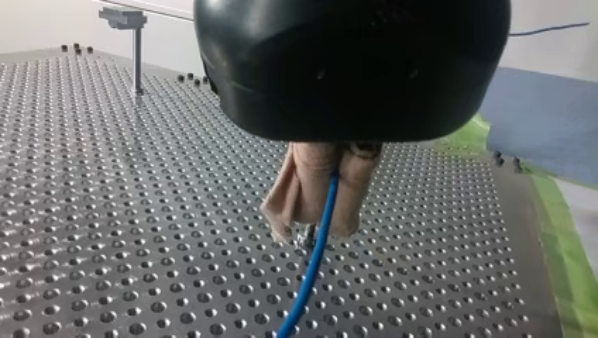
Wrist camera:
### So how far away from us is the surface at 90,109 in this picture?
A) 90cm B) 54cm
B) 54cm

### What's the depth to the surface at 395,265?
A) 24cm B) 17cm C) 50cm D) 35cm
D) 35cm

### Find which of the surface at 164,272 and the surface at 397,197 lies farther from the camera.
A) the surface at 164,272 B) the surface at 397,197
B) the surface at 397,197

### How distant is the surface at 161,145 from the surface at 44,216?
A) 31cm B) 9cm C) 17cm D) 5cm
C) 17cm

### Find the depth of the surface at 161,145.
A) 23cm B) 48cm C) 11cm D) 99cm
B) 48cm

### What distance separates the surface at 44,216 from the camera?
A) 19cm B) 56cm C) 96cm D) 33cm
D) 33cm

